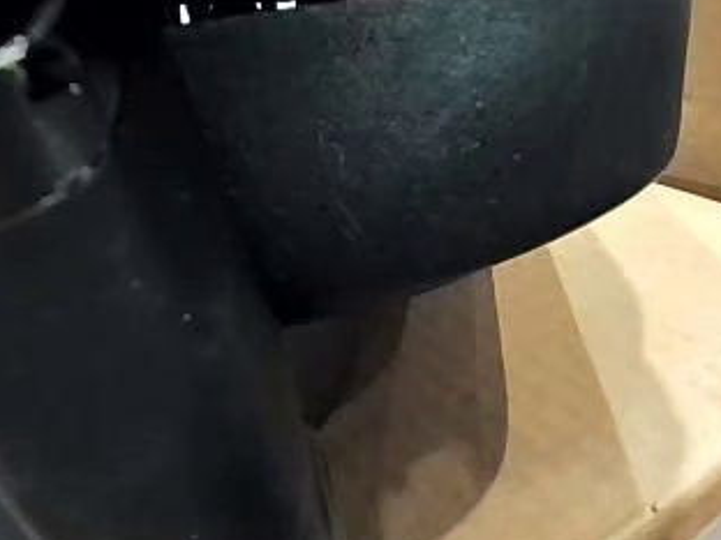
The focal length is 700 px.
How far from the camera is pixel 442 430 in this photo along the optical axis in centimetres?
13.3

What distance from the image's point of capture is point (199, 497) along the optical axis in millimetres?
68

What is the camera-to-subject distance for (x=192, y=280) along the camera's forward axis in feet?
0.21

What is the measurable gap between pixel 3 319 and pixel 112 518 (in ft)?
0.07

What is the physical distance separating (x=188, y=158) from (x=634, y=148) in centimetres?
4.7

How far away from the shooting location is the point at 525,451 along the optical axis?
127 mm

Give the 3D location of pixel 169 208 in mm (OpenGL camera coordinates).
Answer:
(-17, 6, -61)

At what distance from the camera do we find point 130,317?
0.06 metres

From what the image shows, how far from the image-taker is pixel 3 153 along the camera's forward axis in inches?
2.00

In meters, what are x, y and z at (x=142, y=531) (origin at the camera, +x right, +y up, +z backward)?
(-0.022, -0.026, -0.067)

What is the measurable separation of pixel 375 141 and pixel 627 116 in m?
0.03

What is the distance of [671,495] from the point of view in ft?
0.39

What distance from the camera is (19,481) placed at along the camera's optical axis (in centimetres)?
6.4

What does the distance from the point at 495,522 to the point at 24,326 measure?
0.09m

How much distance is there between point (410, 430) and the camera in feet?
0.44

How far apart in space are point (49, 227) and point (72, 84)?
0.46 inches

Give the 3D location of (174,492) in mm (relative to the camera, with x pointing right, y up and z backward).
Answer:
(-18, -22, -67)
